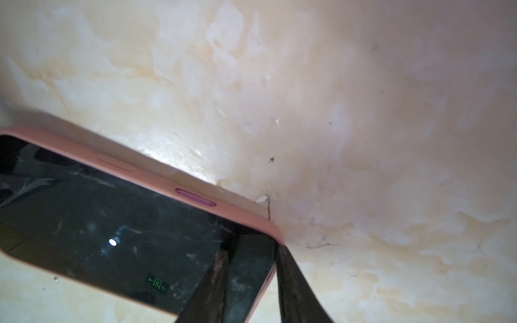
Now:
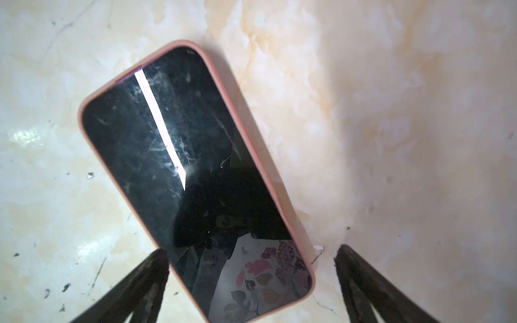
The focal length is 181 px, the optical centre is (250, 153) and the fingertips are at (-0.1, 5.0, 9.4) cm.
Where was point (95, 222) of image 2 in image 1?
[91, 309]
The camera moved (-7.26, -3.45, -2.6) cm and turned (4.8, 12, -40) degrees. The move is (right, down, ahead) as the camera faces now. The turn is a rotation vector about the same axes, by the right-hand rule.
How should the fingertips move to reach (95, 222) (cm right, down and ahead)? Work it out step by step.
Same point in image 1: (91, 309)
Lens distortion: small
Without the rotation = (91, 309) rotated by (-4.8, -12, 40) degrees = (-113, 178)
Parallax in x = -113 − 95 = -208 px
Pixels from centre = -113 − 250 = -363 px
Depth = (focal length × move right − pixels from centre × move ahead) / parallax = (181 × (-7.26) − (-363) × (-2.6)) / (-208) = (-1314.06 − 943.8) / (-208) = -2257.86 / (-208) = 10.9 cm
Right of the camera ≈ -9.3 cm
Down from the camera ≈ 3.9 cm
From the fingertips = (right, down, depth) − fingertips = (-9.3, 3.9, 10.9) − (-0.1, 5.0, 9.4) = (-9.2, -1.1, 1.5) cm
Between the fingers? no
